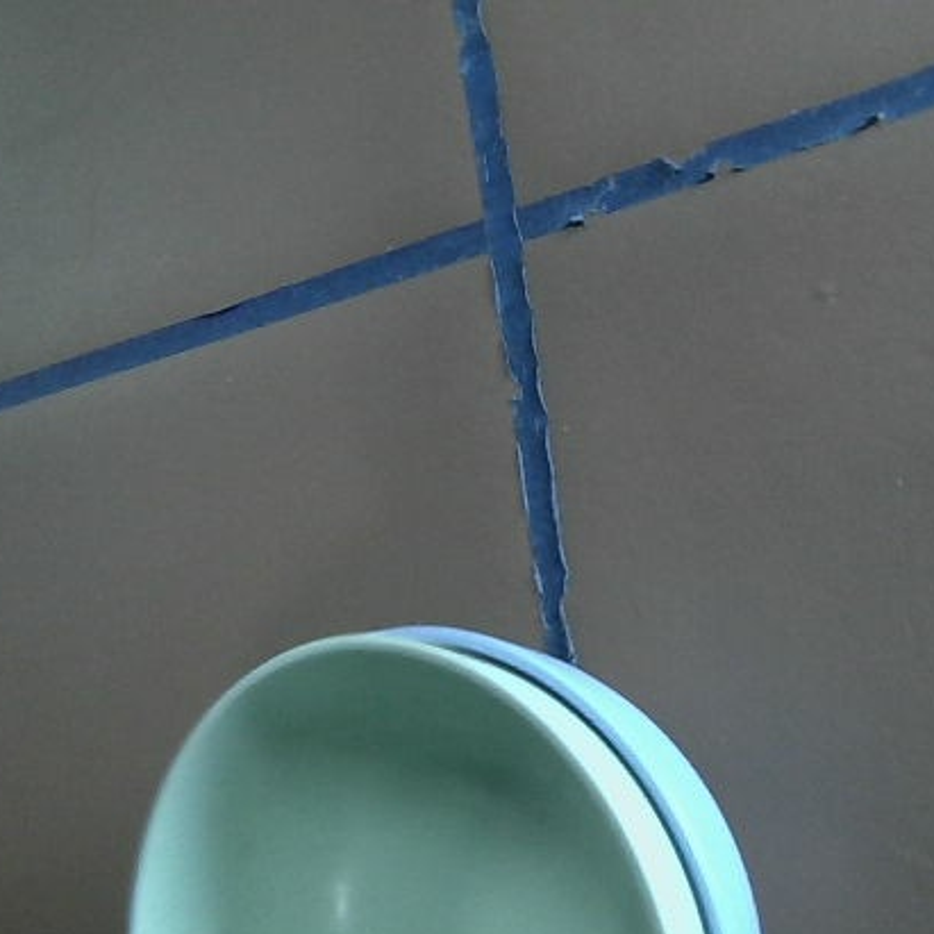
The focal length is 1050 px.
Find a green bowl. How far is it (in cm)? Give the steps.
Location: (407, 876)
Edge pixels: (139, 863), (680, 863)
Apparent size = 680 - 139 = 541 px
True size ≈ 12.1 cm
Depth = focal length * true size / apparent size = 1050 * 12.1 / 541 = 23.5 cm
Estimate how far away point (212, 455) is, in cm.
32.4
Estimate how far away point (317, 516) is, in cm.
30.8
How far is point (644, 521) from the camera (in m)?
0.27
